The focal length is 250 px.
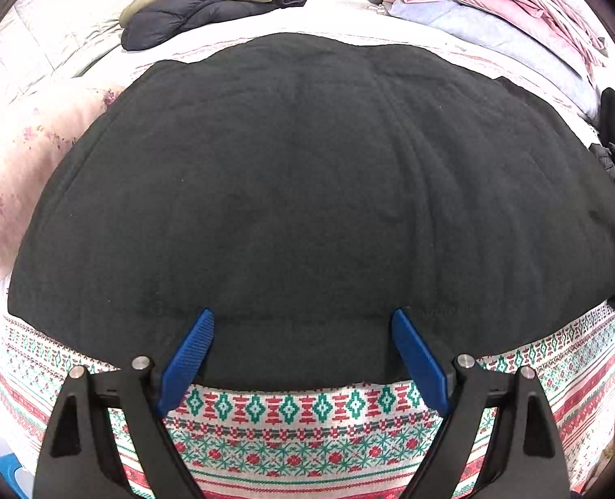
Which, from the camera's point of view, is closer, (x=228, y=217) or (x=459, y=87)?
(x=228, y=217)

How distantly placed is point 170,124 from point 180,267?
0.12 metres

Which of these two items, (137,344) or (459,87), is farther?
(459,87)

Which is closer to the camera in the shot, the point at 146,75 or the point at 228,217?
the point at 228,217

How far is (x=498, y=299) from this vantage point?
0.398 feet

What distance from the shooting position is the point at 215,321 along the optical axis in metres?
0.12

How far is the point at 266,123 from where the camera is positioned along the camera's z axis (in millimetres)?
154

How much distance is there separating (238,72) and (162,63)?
15.4 cm

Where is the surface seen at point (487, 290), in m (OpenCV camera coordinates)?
(0.112, 0.026, 0.124)

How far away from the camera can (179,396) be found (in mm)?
72

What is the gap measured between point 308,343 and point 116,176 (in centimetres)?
18.9

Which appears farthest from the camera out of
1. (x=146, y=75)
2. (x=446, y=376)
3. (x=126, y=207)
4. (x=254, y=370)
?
(x=146, y=75)

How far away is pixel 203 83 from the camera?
178 millimetres

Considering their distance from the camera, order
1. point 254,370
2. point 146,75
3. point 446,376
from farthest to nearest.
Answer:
point 146,75 → point 254,370 → point 446,376

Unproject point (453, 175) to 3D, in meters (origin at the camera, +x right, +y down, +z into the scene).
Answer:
(0.099, -0.050, 0.143)

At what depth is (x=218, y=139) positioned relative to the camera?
15.3cm

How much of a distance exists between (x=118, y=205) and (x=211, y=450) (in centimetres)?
17.4

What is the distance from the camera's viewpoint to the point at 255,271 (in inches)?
5.08

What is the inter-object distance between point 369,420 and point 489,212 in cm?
14.8

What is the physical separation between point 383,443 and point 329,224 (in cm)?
12.3

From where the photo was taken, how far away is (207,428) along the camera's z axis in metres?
0.10

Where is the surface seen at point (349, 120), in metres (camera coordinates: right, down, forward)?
(0.029, -0.088, 0.152)

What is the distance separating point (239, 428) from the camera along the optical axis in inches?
3.88
